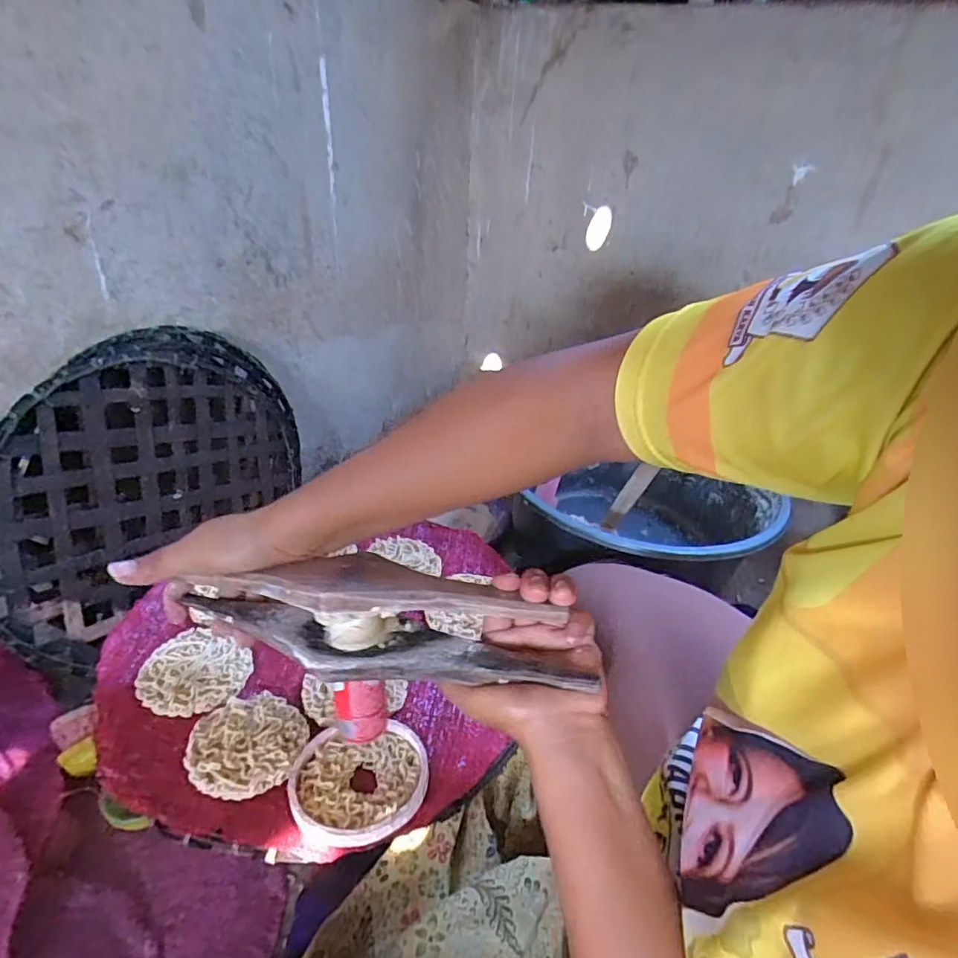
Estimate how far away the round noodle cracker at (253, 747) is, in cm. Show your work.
Edge pixels: (186, 745), (306, 745)
Actual span ≈ 8.3 cm
Span in pixels = 306 − 186 = 120 px
Focal length ≈ 560 px
Distance from the camera = focal length × actual span ÷ span in pixels = 560 × 8.3 ÷ 120 = 38.7 cm
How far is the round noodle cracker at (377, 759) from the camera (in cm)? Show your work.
Edge pixels: (297, 779), (418, 779)
Actual span ≈ 7.8 cm
Span in pixels = 418 − 297 = 121 px
Distance from the camera = focal length × actual span ÷ span in pixels = 560 × 7.8 ÷ 121 = 36.1 cm
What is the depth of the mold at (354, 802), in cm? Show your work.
Edge pixels: (286, 787), (428, 787)
Actual span ≈ 9.2 cm
Span in pixels = 428 − 286 = 142 px
Distance from the camera = focal length × actual span ÷ span in pixels = 560 × 9.2 ÷ 142 = 36.3 cm
